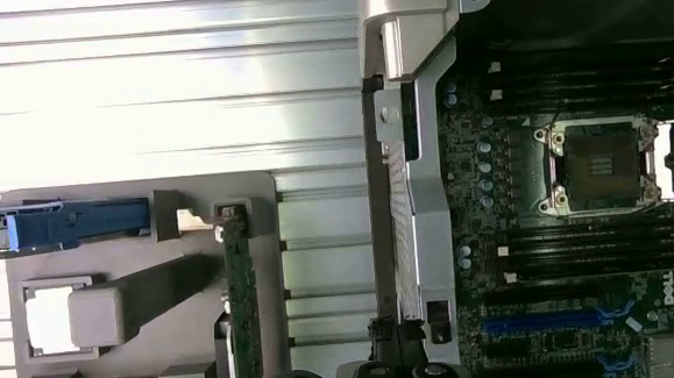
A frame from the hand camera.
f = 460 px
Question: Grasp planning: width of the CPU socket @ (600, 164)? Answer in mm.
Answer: 84 mm

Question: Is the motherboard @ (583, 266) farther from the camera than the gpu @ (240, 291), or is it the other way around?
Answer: The motherboard

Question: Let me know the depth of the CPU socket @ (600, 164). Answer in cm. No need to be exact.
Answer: 35 cm

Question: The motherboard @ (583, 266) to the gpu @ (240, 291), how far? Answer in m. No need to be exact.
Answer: 0.26 m

